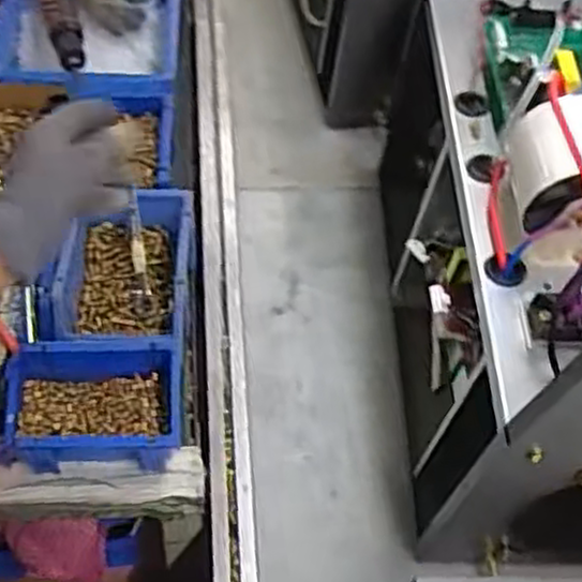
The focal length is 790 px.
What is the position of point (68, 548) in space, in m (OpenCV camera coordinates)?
(-0.254, 0.293, 0.863)

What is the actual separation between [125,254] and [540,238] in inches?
16.26

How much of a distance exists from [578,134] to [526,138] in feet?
0.117

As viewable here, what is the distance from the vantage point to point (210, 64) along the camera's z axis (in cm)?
108.0

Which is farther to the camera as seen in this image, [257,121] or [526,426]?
[257,121]

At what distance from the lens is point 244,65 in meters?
1.084

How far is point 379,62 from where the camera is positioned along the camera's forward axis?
3.127 ft

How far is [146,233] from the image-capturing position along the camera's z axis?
817mm

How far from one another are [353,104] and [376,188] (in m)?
0.112

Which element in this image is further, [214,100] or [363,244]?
[214,100]

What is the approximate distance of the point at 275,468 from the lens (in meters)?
0.757

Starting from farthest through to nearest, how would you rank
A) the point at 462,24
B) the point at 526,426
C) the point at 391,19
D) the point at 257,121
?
the point at 257,121 > the point at 391,19 > the point at 462,24 > the point at 526,426

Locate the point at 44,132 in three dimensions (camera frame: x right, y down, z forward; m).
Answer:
(-0.163, -0.104, 0.527)

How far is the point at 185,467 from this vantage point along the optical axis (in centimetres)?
70.9

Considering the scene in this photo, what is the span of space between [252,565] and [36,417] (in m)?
0.237

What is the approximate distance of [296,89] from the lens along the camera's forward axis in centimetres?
105.8

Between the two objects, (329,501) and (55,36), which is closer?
(329,501)

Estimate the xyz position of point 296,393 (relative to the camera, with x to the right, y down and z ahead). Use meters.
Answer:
(0.005, 0.105, 0.800)

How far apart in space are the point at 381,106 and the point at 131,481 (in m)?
0.559

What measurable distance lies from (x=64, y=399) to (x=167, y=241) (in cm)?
19.9

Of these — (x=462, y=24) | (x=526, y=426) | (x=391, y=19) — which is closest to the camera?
(x=526, y=426)

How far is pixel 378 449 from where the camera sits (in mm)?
768

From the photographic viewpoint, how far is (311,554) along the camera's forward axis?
0.700 meters
